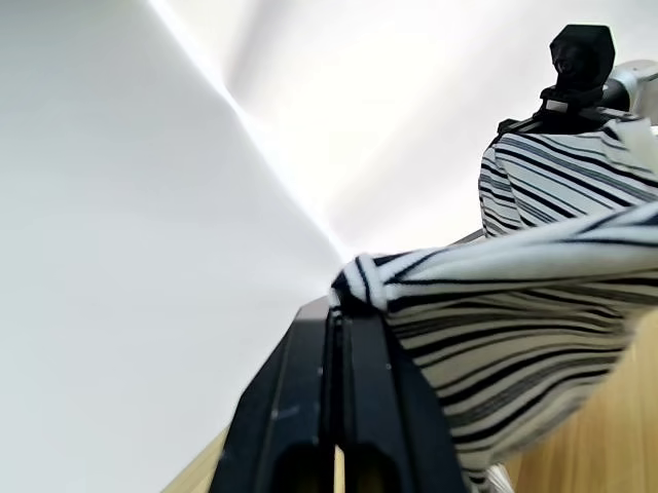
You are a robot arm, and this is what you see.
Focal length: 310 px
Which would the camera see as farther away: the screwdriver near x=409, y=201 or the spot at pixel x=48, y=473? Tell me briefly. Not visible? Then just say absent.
absent
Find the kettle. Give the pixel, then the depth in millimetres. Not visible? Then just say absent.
absent
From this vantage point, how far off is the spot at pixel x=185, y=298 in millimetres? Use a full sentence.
From the look of it, the spot at pixel x=185, y=298 is 777 mm from the camera.
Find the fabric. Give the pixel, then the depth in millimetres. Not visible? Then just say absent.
x=492, y=299, 89 mm
